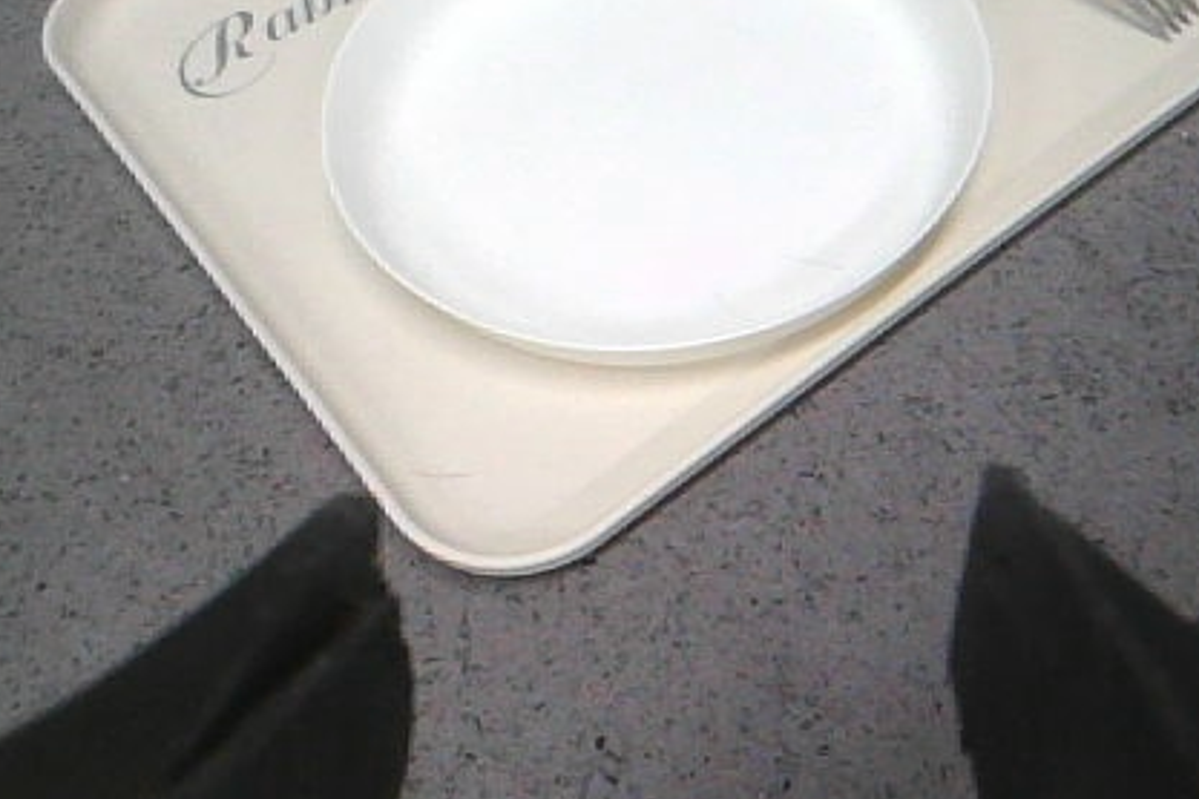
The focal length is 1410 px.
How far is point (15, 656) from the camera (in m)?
0.32
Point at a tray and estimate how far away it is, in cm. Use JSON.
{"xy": [507, 455], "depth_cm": 33.9}
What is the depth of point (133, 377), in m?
0.36
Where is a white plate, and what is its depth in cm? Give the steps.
Location: (662, 107)
Opposite edges: (326, 113), (987, 113)
Apparent span = 987 - 326 = 661 px
Actual span ≈ 18.0 cm
Distance = focal length * actual span / apparent span = 1410 * 18.0 / 661 = 38.4 cm
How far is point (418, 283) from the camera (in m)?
0.36
